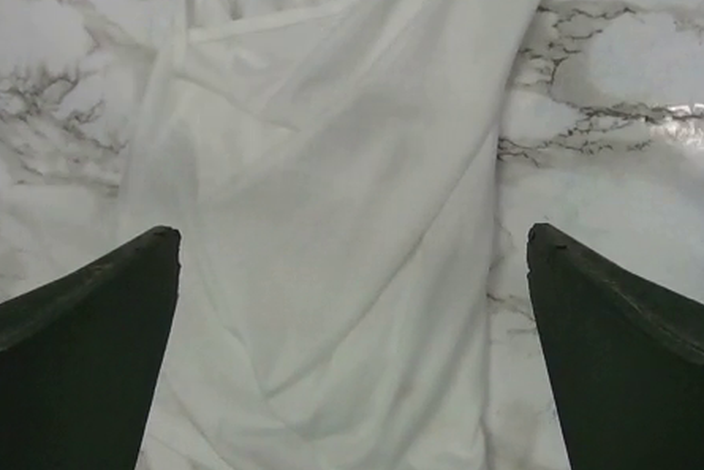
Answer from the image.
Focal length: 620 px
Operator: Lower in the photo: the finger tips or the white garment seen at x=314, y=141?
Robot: the finger tips
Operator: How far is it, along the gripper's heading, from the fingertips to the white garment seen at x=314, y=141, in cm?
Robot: 14.5
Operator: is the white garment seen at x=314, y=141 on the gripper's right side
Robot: no
